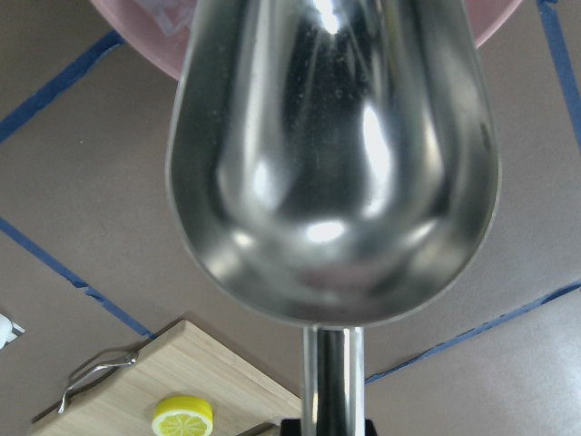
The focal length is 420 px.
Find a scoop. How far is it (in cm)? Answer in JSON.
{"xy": [333, 159], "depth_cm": 11.5}
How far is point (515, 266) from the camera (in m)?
0.378
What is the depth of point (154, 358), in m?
0.384
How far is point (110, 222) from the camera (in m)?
0.322
